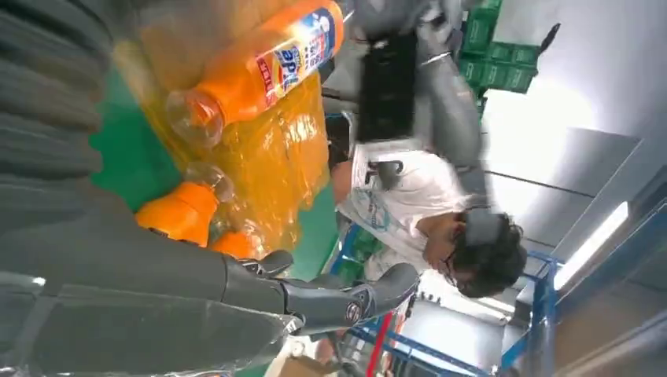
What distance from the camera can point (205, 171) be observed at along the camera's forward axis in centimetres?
40.2

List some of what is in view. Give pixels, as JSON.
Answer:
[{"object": "sheet", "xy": [271, 161]}]

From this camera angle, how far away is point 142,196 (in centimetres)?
37.3

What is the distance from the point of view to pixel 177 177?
0.41 m

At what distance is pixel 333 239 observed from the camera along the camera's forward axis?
1.01 m
